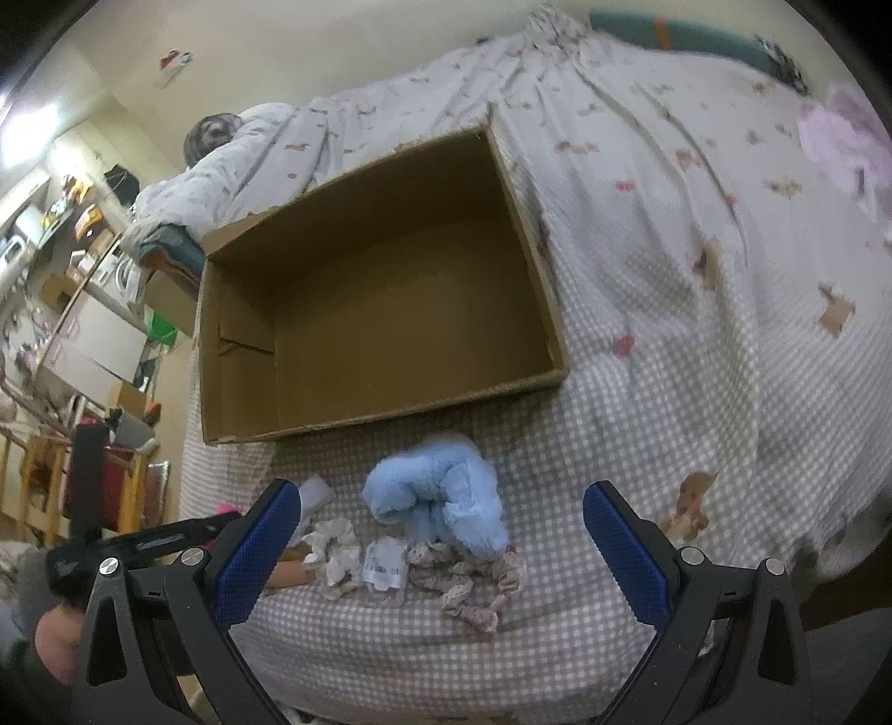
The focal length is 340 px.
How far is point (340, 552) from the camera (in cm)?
22.6
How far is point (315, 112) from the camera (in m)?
0.776
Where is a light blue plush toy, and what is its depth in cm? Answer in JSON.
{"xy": [438, 487], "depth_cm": 19.3}
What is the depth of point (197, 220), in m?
0.500
